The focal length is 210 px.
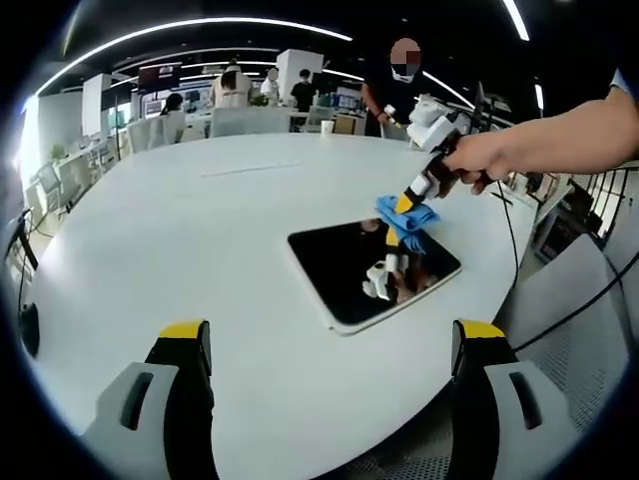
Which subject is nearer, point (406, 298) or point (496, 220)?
point (406, 298)

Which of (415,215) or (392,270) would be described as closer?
(392,270)

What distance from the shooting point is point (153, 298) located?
0.178m

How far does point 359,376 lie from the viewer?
0.505 ft

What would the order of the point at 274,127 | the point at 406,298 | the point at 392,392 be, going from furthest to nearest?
1. the point at 274,127
2. the point at 406,298
3. the point at 392,392

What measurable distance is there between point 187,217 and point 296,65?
4699 mm

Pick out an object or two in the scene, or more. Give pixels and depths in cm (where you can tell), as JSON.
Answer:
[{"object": "blue cleaning cloth", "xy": [407, 222], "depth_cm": 33.5}, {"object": "black cable", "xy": [514, 240]}, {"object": "white table", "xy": [200, 240], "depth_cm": 27.4}, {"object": "dark rectangular mirror", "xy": [349, 268]}]

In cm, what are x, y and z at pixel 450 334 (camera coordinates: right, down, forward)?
(13.8, 10.7, 19.1)

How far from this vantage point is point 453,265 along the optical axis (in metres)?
0.284

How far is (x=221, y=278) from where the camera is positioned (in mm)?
224

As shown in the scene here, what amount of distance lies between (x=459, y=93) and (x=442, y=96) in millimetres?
531

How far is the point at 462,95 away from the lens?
131.90 inches

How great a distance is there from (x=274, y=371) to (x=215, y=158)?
0.716m

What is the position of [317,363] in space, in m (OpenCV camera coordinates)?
(-0.009, 0.108, 0.162)

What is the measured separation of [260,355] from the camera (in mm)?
159

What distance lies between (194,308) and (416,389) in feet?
0.766

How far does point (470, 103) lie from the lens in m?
3.406

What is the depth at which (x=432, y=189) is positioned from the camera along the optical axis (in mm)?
300
